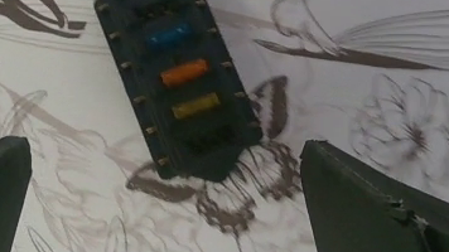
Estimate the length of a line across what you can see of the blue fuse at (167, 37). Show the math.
Physical size ≈ 1.9 cm
Edges: (149, 46), (190, 28)
Size in pixels = √((190 − 149)² + (46 − 28)²) = 45 px
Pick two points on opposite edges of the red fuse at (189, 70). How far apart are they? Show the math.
Physical size ≈ 2.0 cm
Edges: (163, 81), (208, 63)
Size in pixels = √((208 − 163)² + (81 − 63)²) = 48 px
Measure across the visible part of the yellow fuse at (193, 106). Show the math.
Physical size ≈ 1.9 cm
Edges: (175, 113), (219, 98)
Size in pixels = √((219 − 175)² + (113 − 98)²) = 46 px
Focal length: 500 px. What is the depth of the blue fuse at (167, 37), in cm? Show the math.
Distance from the camera = focal length × physical size / size in pixels = 500 × 1.9 / 45 = 21.1 cm
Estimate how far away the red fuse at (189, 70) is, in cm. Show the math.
Distance from the camera = focal length × physical size / size in pixels = 500 × 2.0 / 48 = 20.8 cm
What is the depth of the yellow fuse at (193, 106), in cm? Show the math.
Distance from the camera = focal length × physical size / size in pixels = 500 × 1.9 / 46 = 20.7 cm
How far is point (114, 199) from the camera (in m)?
0.23
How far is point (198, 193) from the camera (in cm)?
23.4
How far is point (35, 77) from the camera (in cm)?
24.5
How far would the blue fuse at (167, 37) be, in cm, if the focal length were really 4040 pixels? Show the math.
Distance from the camera = focal length × physical size / size in pixels = 4040 × 1.9 / 45 = 170.6 cm
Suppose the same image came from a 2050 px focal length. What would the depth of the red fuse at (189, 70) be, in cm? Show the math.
Distance from the camera = focal length × physical size / size in pixels = 2050 × 2.0 / 48 = 85.4 cm
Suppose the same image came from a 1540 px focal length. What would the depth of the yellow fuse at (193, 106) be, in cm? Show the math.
Distance from the camera = focal length × physical size / size in pixels = 1540 × 1.9 / 46 = 63.6 cm
